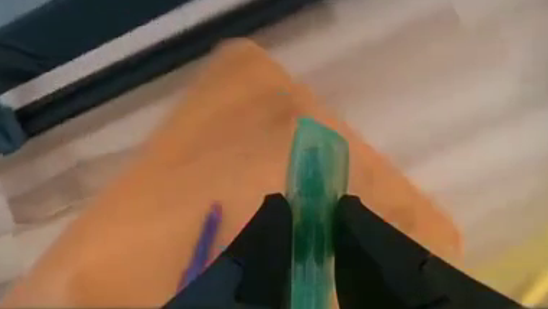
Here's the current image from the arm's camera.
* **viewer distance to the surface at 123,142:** 0.355 m
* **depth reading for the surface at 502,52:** 0.322 m
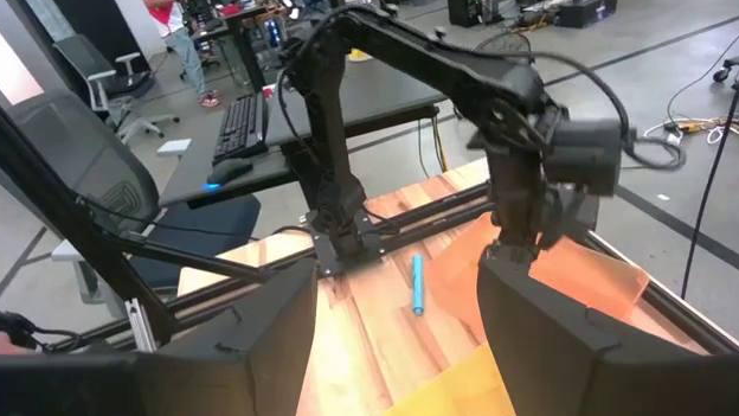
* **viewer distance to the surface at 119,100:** 4.289 m
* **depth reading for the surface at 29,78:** 3.675 m
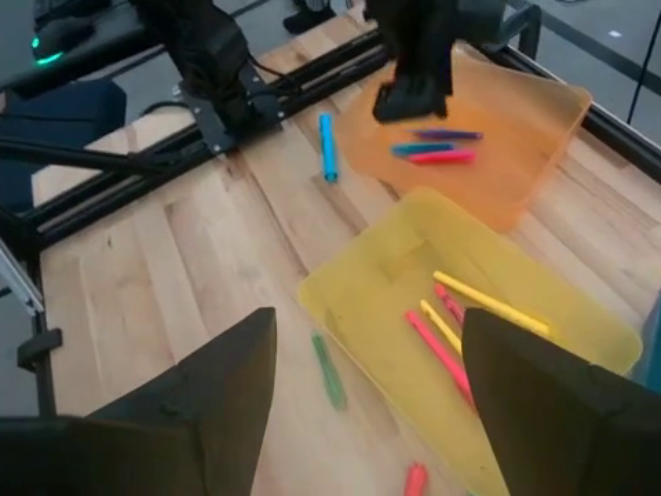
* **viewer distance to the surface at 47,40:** 0.832 m
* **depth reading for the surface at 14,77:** 0.837 m
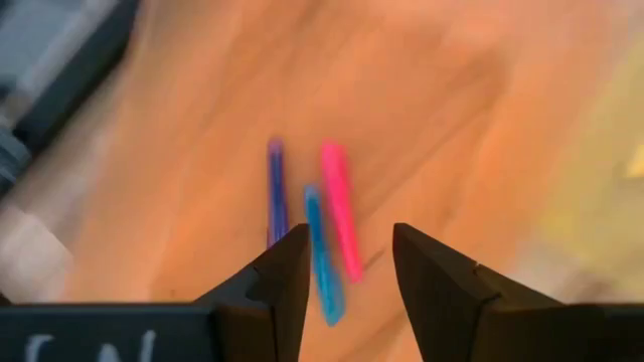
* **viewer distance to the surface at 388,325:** 0.209 m
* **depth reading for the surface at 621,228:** 0.194 m
